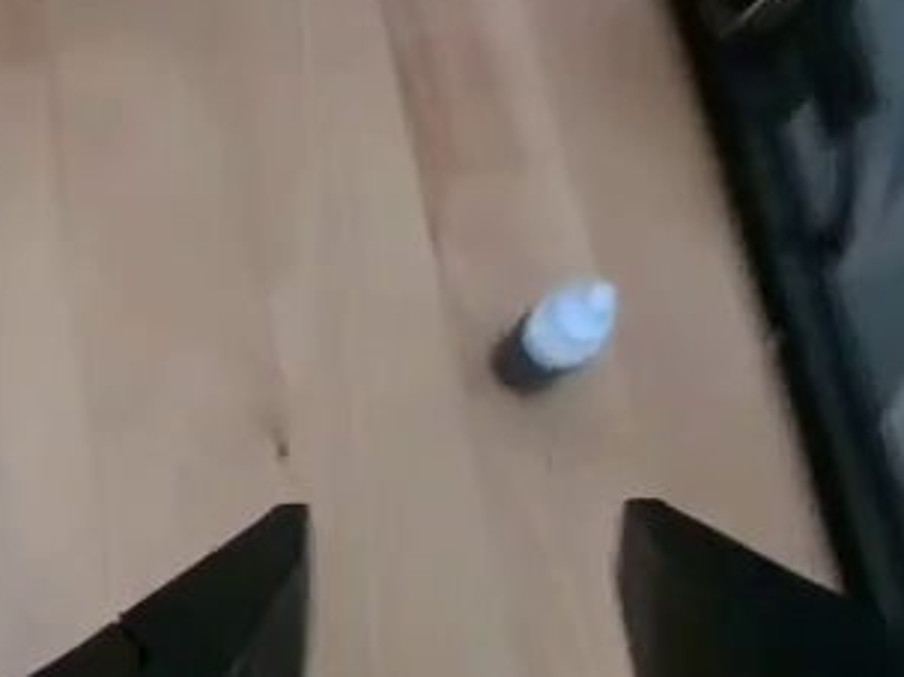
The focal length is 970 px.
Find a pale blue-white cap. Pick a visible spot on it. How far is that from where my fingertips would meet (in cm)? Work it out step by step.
Where the fingertips would meet: at (459, 552), depth: about 11.0 cm
Pale blue-white cap: at (571, 323), depth: about 21.8 cm
Ahead = object depth - fingertip depth = 21.8 - 11.0 = 10.8 cm
Right of the fingertips: about 3.5 cm
Down from the fingertips: about -3.3 cm
Distance = sqrt(ahead^2 + right^2 + down^2) = sqrt(10.8^2 + 3.5^2 + (-3.3)^2) = 11.8 cm
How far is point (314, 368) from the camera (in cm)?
24.7
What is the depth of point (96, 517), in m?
0.23
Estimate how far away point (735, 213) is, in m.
0.29
